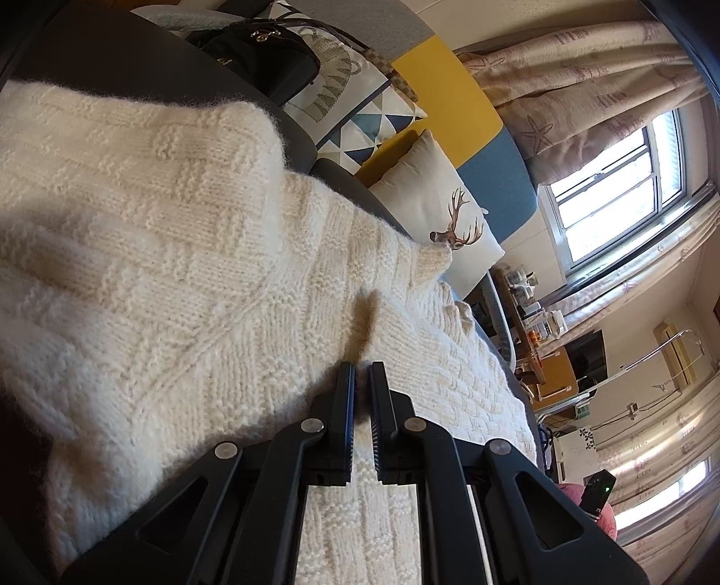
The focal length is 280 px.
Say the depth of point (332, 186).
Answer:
About 24 centimeters
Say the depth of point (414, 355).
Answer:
About 16 centimeters
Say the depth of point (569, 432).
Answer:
About 219 centimeters
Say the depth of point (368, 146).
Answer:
About 59 centimeters
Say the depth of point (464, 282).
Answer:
About 86 centimeters
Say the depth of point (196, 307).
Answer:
About 8 centimeters
